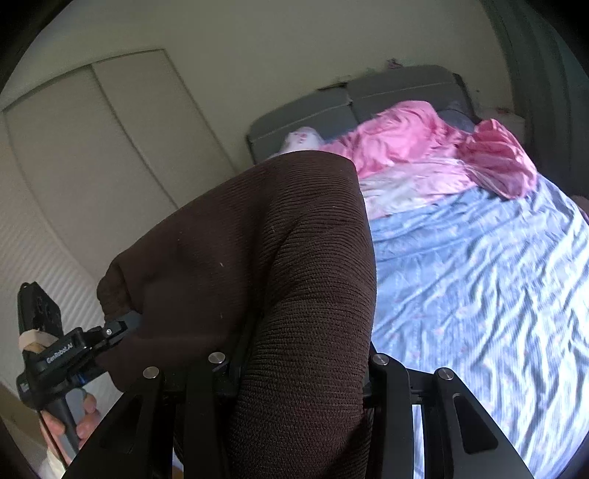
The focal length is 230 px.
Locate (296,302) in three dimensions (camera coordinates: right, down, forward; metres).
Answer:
(0.000, 0.019, 0.087)

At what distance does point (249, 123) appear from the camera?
5.928 feet

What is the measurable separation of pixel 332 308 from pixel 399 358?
391 millimetres

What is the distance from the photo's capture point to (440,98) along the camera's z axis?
1052 millimetres

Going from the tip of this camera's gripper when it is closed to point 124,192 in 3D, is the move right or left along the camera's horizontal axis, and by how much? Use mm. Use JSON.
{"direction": "left", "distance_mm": 1122}

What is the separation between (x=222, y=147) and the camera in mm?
2027

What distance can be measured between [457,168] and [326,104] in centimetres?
120.7

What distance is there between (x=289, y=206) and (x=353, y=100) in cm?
167.2

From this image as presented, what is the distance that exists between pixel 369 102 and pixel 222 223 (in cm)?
164.1

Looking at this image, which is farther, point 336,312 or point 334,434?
point 336,312

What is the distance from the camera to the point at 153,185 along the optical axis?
1340mm

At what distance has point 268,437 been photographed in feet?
0.167

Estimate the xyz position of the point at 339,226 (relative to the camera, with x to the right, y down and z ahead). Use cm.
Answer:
(2.1, -1.3, 10.9)

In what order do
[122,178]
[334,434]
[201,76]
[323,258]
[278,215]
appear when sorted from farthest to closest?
1. [201,76]
2. [122,178]
3. [278,215]
4. [323,258]
5. [334,434]

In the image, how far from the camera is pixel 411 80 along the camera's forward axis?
1.095 m

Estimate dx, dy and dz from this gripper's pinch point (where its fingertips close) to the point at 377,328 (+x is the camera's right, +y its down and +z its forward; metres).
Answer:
(0.170, 0.123, 0.314)

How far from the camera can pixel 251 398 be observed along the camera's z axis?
0.063 m

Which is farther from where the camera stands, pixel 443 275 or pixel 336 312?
pixel 443 275

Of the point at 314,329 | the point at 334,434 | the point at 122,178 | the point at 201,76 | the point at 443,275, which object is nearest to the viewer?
the point at 334,434

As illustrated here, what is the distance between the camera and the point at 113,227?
1.039 m

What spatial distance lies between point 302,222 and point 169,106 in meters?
2.140

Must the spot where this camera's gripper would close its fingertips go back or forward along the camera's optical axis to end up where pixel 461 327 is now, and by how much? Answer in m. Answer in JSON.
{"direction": "forward", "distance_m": 0.221}

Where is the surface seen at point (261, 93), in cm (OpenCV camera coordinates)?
(-30.9, -137.7, 158.9)

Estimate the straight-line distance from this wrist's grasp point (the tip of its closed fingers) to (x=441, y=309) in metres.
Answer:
0.414

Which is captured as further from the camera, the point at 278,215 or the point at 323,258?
the point at 278,215

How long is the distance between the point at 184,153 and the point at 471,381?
212.9cm

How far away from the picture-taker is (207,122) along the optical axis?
1849 millimetres
